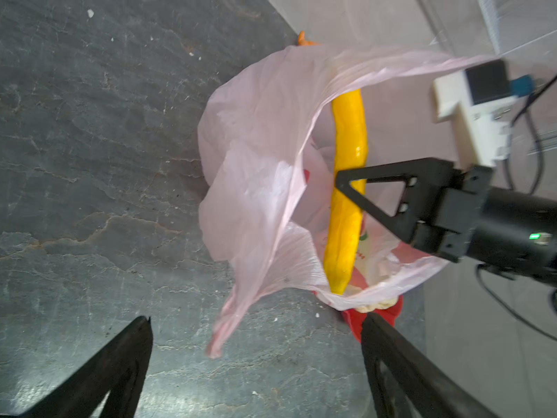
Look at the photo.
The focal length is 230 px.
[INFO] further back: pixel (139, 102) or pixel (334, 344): pixel (334, 344)
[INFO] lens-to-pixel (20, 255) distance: 19.5 cm
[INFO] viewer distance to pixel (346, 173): 22.8 cm
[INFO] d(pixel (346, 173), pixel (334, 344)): 35.2 cm
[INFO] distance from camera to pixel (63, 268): 21.4 cm
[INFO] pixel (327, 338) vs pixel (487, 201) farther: pixel (327, 338)
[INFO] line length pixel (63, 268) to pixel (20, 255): 3.4 cm
